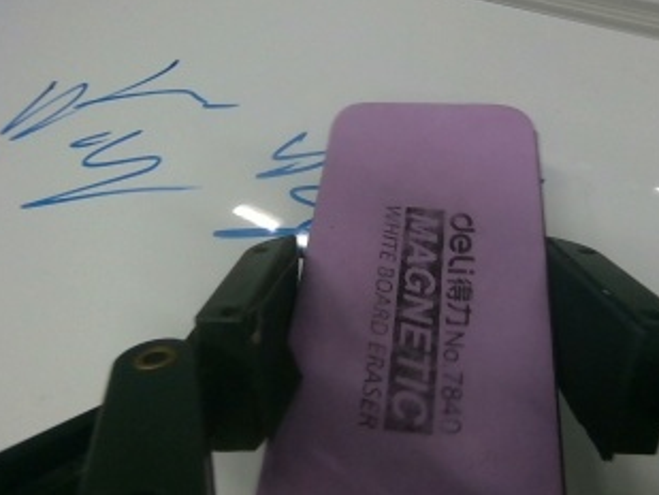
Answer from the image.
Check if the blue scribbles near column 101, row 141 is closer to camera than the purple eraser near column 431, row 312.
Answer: Nope
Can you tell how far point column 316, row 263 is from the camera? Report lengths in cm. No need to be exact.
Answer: 9 cm
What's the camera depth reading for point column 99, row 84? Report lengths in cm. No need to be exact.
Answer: 18 cm
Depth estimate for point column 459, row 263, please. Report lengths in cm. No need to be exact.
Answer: 8 cm
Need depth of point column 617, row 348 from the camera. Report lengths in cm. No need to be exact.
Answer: 6 cm
